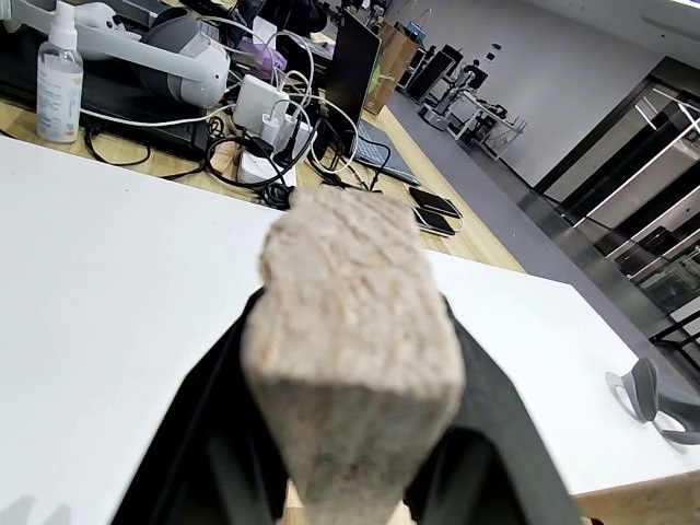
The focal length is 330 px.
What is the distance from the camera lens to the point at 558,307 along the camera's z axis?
32.14 inches

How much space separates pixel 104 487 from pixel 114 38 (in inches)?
19.65

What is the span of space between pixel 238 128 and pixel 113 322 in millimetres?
433

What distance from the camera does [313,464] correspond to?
0.06 metres

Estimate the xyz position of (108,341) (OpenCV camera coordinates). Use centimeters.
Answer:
(-18.3, 5.4, 25.5)

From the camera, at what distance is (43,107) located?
0.34 meters

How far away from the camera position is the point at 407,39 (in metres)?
1.19

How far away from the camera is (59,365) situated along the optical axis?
228 mm

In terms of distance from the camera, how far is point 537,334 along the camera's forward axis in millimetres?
657

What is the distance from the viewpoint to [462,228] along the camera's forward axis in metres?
0.89

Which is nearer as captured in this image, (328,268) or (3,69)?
(328,268)

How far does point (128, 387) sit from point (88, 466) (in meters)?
0.05

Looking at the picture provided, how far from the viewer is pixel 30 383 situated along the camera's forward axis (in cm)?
21.3

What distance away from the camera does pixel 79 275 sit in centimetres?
27.8

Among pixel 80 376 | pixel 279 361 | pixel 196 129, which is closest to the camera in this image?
pixel 279 361

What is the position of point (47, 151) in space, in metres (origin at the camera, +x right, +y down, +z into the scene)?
(-0.316, -0.126, 0.346)

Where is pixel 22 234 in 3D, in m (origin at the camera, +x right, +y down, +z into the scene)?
(-0.273, -0.031, 0.276)

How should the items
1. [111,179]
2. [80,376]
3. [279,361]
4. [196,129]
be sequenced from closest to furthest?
[279,361], [80,376], [111,179], [196,129]

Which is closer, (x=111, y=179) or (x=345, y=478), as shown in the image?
(x=345, y=478)

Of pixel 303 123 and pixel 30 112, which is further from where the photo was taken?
pixel 303 123

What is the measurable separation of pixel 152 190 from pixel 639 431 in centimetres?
86.9

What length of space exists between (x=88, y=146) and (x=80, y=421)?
13.16 inches
